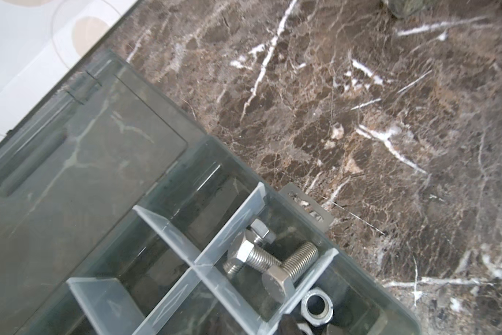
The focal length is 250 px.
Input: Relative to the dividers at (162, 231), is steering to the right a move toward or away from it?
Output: away from
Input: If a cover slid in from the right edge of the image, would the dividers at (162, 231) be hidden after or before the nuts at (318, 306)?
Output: after
